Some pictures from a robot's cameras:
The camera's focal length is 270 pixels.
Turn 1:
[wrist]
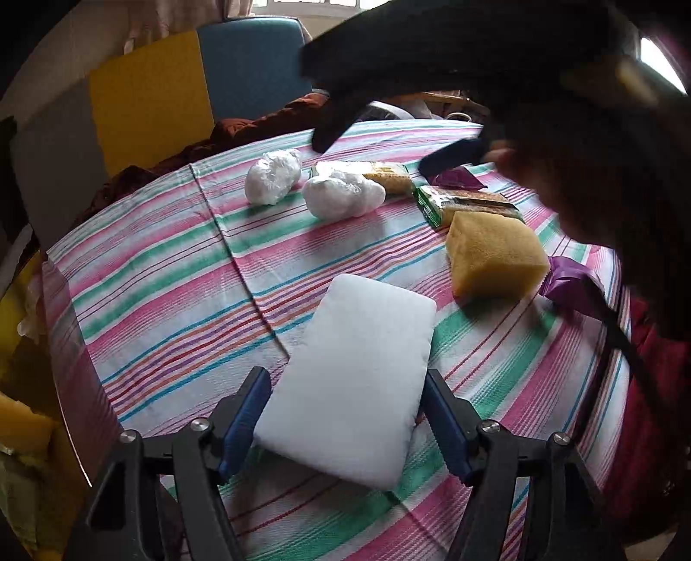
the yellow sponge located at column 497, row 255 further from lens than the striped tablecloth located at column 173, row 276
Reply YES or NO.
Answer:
NO
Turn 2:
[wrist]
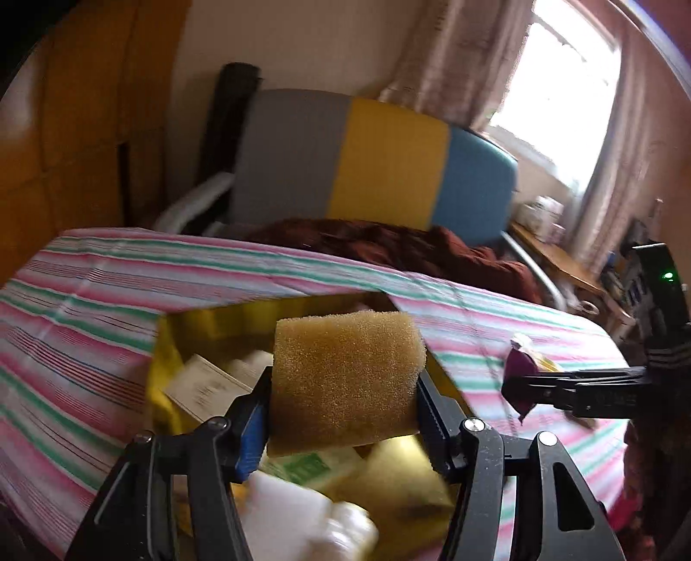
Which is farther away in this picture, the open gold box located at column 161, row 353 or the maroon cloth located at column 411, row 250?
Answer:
The maroon cloth is the more distant one.
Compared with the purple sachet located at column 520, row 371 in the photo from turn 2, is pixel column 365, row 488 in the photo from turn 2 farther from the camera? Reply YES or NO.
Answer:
YES
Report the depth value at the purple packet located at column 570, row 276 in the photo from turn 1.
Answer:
5.5 inches, roughly.
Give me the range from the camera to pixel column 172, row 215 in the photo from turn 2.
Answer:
That's 20.9 inches.
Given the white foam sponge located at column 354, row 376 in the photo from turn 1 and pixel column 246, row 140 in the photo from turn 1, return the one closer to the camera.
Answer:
The white foam sponge located at column 354, row 376 in the photo from turn 1 is closer to the camera.
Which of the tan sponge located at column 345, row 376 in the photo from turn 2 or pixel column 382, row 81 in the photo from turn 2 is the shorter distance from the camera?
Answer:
Pretty sure it's the tan sponge located at column 345, row 376 in the photo from turn 2.
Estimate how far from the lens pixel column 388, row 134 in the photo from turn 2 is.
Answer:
31.1 inches or so.
